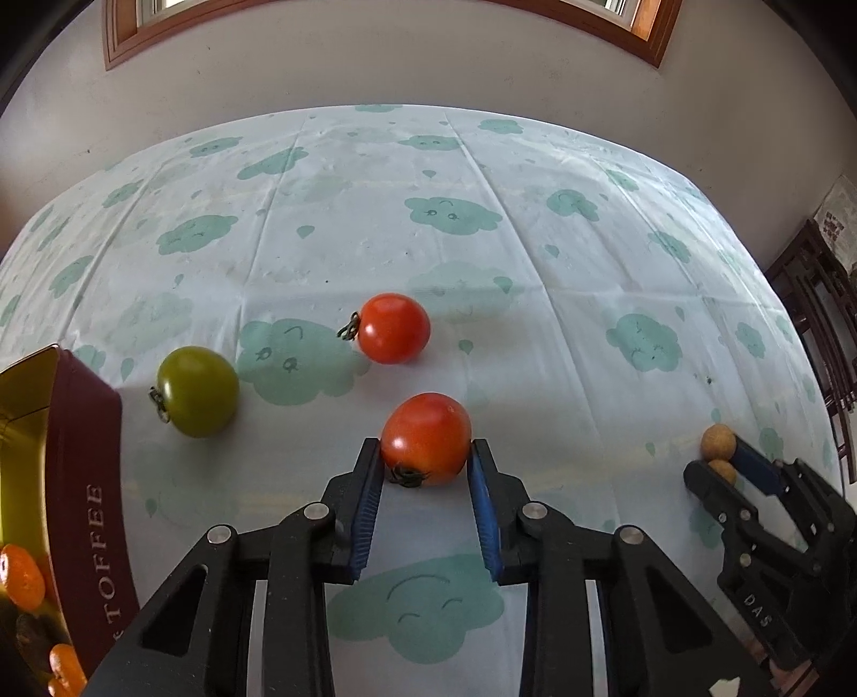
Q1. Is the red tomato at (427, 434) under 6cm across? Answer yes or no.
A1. yes

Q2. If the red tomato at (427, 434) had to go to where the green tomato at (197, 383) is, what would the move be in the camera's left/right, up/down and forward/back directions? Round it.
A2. left: 9cm, up: 2cm, back: 1cm

